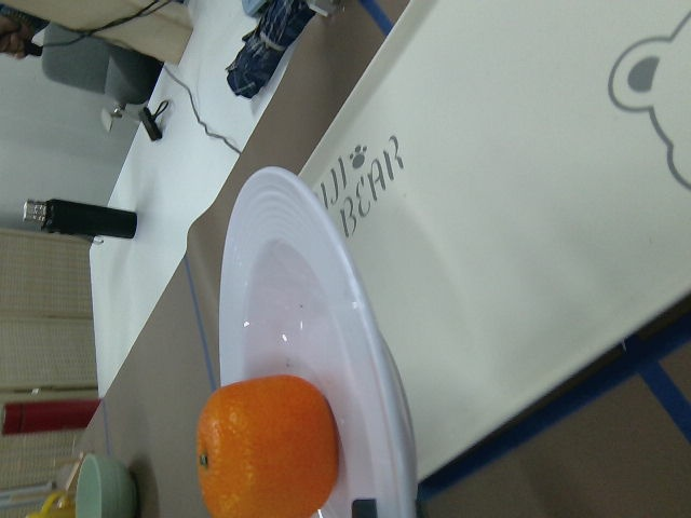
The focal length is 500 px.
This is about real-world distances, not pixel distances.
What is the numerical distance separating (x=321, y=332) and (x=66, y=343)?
1.950 meters

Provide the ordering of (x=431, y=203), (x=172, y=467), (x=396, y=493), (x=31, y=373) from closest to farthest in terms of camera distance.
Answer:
1. (x=396, y=493)
2. (x=431, y=203)
3. (x=172, y=467)
4. (x=31, y=373)

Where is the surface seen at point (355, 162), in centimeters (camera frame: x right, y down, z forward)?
(0.7, -7.7, 40.2)

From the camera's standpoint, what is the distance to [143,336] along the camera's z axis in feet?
2.513

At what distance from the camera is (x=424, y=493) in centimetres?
31.8

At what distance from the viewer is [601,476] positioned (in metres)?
0.237

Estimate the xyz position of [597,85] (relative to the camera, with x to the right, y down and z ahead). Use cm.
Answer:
(12.9, -8.8, 25.7)

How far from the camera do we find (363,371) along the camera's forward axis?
0.133m

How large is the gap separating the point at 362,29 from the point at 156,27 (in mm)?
790

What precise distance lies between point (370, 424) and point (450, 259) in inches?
7.89

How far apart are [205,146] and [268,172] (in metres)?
0.759

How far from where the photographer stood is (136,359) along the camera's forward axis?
2.546 feet

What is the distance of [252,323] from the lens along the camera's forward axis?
275 millimetres

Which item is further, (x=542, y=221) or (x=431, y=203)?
(x=431, y=203)

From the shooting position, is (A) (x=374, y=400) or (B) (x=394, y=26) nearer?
(A) (x=374, y=400)

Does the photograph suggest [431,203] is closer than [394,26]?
Yes

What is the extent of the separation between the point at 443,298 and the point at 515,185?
0.272 feet

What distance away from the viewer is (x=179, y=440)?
62.0cm

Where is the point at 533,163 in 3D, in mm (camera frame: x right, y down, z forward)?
(105, -53, 280)

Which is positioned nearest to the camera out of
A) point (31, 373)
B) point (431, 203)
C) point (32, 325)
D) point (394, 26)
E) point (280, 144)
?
point (431, 203)

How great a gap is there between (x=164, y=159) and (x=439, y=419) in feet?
3.160

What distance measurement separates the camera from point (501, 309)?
11.26 inches

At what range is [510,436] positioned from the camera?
0.905 ft
